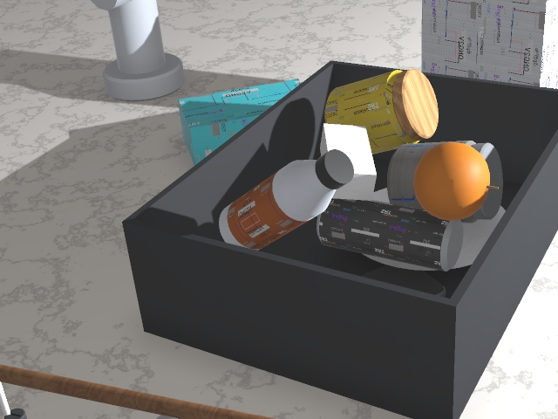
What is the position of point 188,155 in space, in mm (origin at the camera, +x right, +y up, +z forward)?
(-117, 69, 1112)

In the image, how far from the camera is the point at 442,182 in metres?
0.746

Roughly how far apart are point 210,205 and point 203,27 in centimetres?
78.6

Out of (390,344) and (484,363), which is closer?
(390,344)

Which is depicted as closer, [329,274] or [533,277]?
[329,274]

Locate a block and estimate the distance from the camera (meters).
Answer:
(358, 154), 0.845 meters

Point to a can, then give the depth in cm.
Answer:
[391, 232], 80.2 cm

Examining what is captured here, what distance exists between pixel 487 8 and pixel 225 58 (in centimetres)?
50.7

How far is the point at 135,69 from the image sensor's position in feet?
4.198

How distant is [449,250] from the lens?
786 millimetres

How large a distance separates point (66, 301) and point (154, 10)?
559 millimetres

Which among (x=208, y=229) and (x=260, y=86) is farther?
(x=260, y=86)

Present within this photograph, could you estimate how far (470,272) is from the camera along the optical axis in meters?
0.636

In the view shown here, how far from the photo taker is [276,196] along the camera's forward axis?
71.9 centimetres

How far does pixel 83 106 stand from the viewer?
50.44 inches

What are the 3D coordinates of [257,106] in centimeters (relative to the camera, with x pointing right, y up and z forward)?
(-2.7, 13.0, 108.7)

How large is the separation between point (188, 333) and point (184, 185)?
0.449 ft

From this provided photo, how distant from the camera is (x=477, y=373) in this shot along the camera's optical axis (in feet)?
2.291

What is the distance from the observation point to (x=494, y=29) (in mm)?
1043
